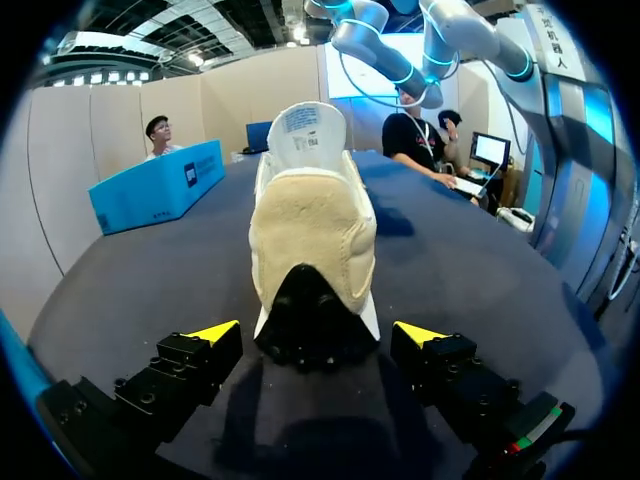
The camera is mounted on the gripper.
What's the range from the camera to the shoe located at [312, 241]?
4.0 in from the camera.
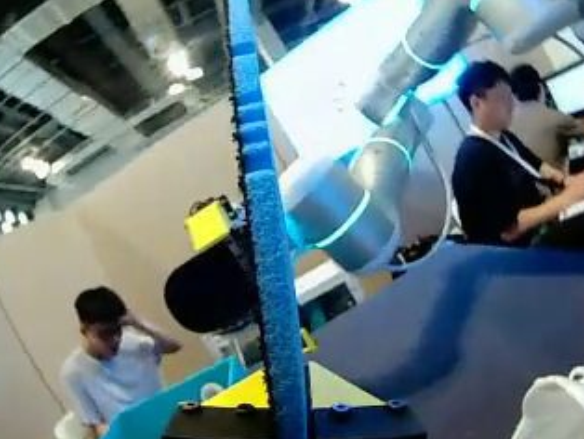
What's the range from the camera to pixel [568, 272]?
22.0 in from the camera.
